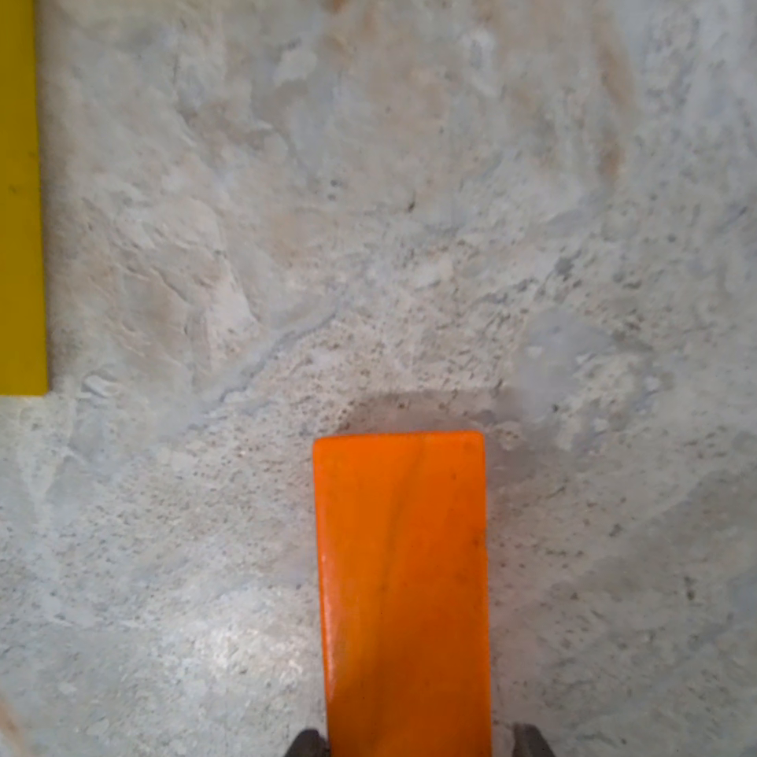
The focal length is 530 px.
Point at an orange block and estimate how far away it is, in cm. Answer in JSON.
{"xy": [415, 710], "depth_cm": 9.0}
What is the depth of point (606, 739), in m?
0.105
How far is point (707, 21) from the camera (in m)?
0.091
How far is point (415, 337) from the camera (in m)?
0.101
